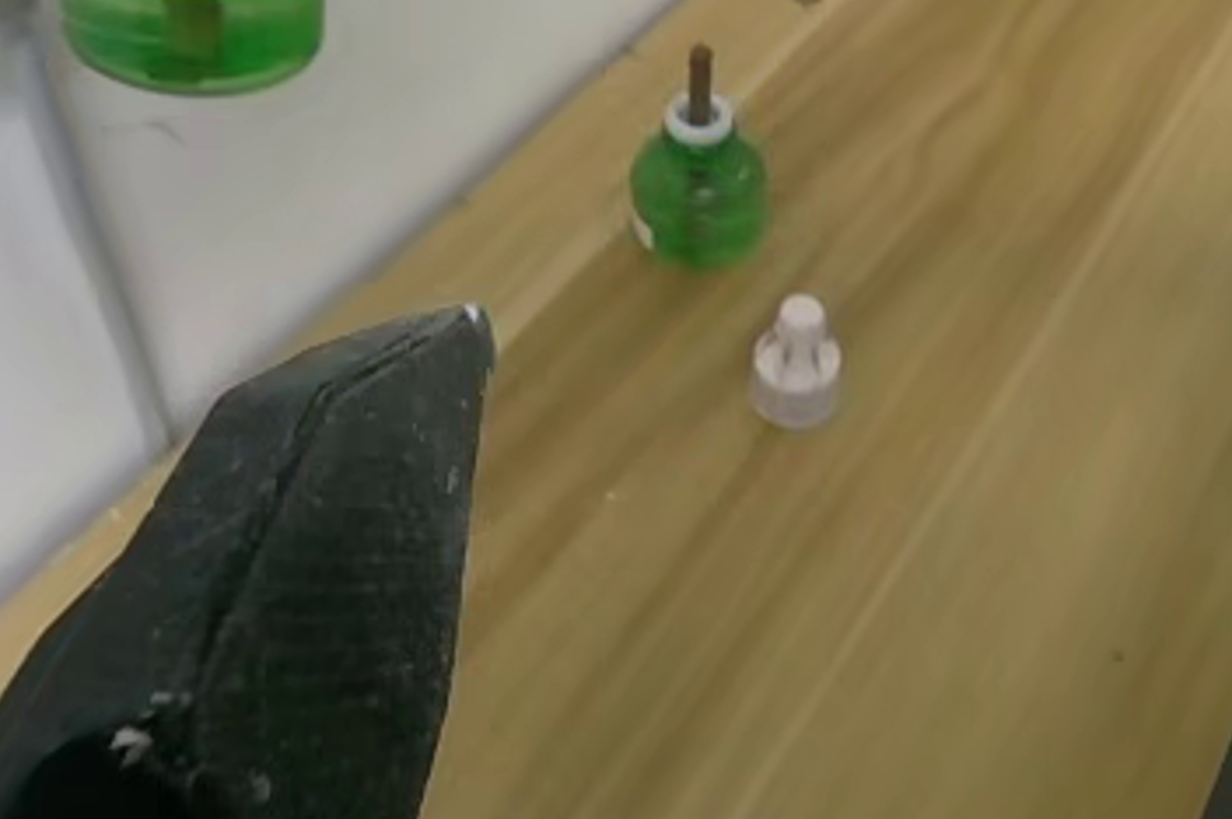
Prompt: Quick one: is the small white cap under 1.8 in wide?
Response: yes

Prompt: Length of the small white cap (longest side) (inches)? Digits only.
Response: 1.5

Prompt: Camera distance of the small white cap (inches)? Digits only.
Response: 15.2

